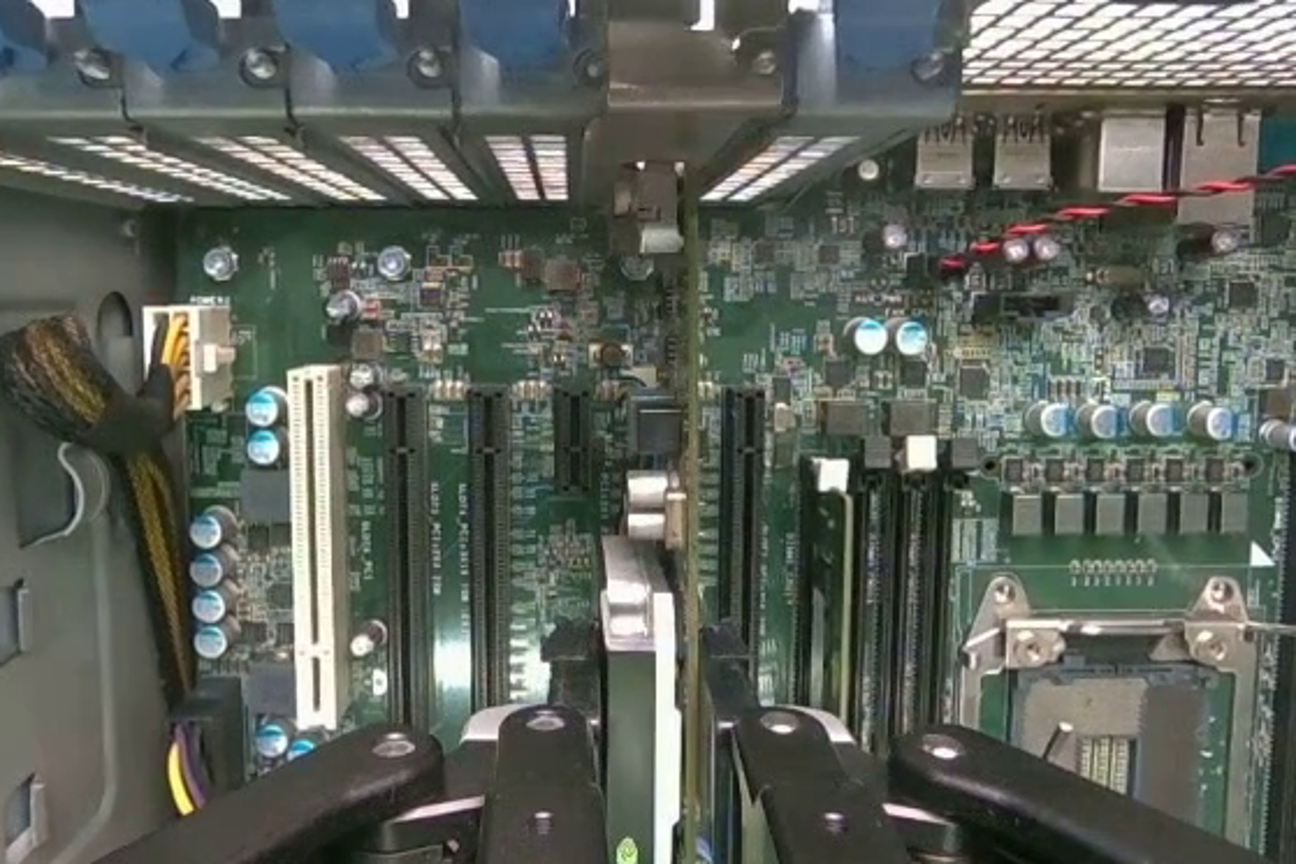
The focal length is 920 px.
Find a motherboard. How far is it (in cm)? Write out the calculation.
Location: (995, 485)
Opposite edges: (189, 432), (1290, 516)
Size in the image = √((1290 − 189)² + (516 − 432)²) = 1104 px
Actual size ≈ 27.7 cm
Distance = focal length × actual size ÷ size in the image = 920 × 27.7 ÷ 1104 = 23.1 cm
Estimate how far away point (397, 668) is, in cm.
22.6
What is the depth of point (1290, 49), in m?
0.156
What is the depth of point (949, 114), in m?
0.115
